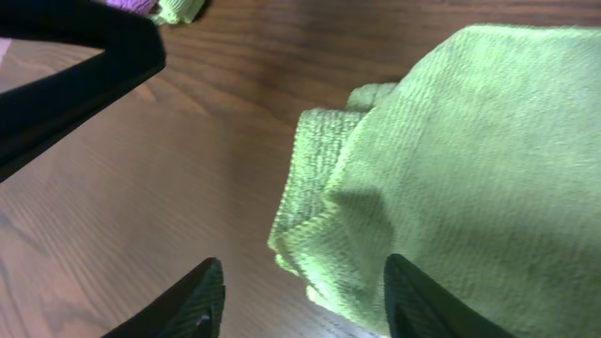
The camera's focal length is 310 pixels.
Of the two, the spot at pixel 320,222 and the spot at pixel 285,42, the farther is the spot at pixel 285,42.
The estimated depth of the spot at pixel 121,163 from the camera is 278 mm.
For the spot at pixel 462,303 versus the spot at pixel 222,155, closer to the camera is the spot at pixel 462,303.
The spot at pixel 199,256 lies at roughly 204 mm from the camera.
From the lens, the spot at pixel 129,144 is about 279 mm away.
